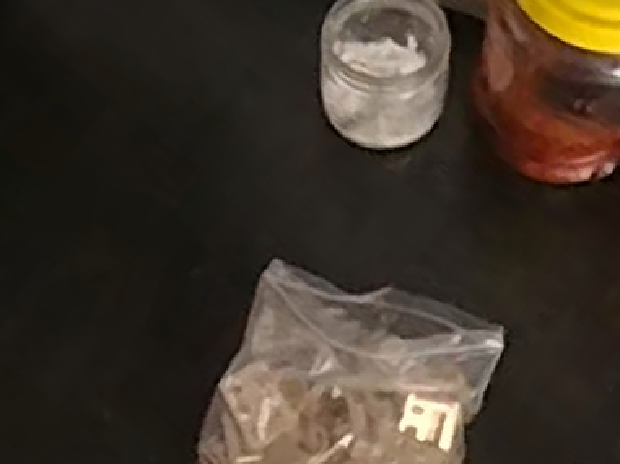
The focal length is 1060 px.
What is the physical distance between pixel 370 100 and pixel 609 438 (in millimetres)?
269

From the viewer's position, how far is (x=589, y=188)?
744 mm

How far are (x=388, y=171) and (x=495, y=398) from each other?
17.5cm

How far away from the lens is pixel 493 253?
0.719 meters

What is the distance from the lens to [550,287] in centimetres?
71.0

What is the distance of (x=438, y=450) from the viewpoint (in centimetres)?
59.8

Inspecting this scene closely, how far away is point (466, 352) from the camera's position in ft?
1.908

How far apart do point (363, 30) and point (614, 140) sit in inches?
7.33

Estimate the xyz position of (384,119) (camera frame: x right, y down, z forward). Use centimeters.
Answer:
(5.1, -7.6, 71.8)

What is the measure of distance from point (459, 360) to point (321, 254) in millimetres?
155

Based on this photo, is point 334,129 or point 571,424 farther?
point 334,129

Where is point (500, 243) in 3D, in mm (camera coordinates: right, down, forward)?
(130, 8, 722)

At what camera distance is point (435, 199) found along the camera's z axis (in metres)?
0.732

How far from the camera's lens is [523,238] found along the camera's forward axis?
2.378 ft

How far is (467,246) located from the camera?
0.718m

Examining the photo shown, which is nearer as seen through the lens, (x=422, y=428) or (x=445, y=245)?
(x=422, y=428)

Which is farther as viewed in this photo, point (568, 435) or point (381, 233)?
point (381, 233)

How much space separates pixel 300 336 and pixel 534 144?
0.663 feet

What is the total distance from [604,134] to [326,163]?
0.616 ft

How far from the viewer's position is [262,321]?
0.610 meters

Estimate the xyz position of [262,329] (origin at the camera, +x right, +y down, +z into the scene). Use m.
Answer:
(-0.027, 0.056, 0.611)
